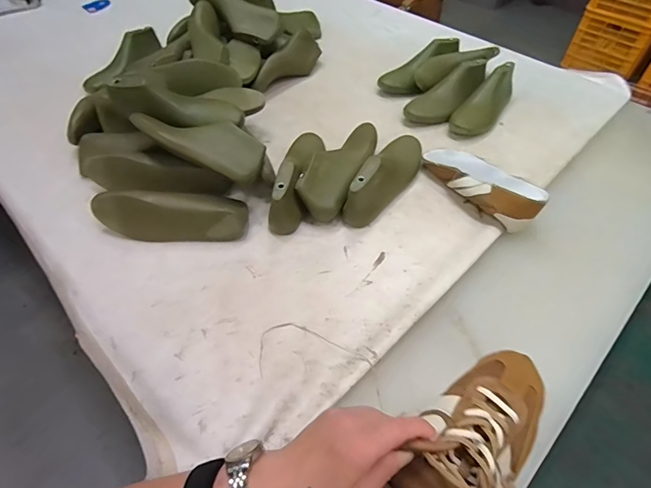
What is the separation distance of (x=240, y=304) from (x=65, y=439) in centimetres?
102.2

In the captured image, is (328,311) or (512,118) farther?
(512,118)

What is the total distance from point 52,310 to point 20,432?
0.391 metres

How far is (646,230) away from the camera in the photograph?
755 millimetres

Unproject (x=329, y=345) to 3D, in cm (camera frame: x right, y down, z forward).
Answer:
(0.6, 15.6, 62.3)

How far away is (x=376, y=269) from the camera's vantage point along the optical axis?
2.366ft

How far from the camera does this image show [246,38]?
1.051 metres

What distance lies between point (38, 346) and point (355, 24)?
1538 mm

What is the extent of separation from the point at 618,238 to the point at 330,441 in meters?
0.713

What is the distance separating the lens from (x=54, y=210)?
2.497 feet

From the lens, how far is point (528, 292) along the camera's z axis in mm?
689

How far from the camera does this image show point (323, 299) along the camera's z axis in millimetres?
680

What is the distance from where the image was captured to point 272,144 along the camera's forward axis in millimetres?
956

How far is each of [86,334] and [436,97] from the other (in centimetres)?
90.1

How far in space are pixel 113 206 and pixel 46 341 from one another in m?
0.985

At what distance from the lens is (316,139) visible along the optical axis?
2.993ft

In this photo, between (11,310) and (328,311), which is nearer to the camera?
(328,311)

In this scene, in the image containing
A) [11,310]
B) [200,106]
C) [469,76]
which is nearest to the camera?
[200,106]

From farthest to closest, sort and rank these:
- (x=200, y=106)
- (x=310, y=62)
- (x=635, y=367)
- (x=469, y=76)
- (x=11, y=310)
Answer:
(x=11, y=310), (x=310, y=62), (x=469, y=76), (x=200, y=106), (x=635, y=367)

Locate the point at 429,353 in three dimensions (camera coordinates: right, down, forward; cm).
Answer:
(15.8, 16.7, 62.0)

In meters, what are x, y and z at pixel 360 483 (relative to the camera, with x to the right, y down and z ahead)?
(0.026, 0.174, 0.296)

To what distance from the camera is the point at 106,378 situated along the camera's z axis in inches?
23.88

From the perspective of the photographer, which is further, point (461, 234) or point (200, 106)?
point (200, 106)
